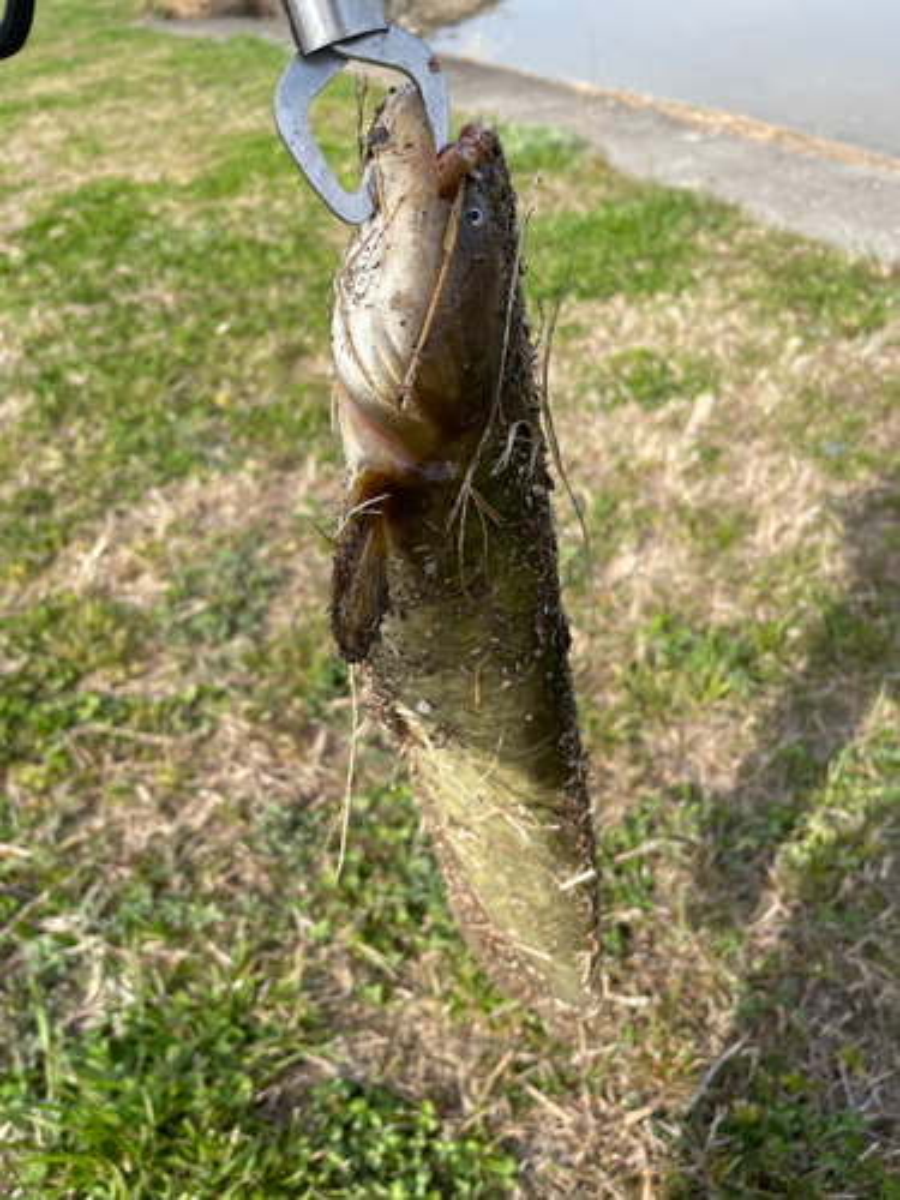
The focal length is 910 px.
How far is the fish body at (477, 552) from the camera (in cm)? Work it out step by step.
Opposite edges: (402, 86), (512, 995)
Actual size ≈ 26.5 cm
Apparent size = √((512 − 402)² + (995 − 86)²) = 916 px
Distance = focal length × actual size / apparent size = 910 × 26.5 / 916 = 26.3 cm
